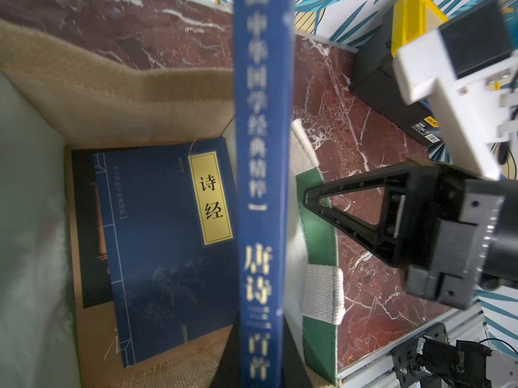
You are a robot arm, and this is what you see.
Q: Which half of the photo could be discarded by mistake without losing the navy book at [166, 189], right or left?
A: Right.
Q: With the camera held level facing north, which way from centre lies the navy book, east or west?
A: West.
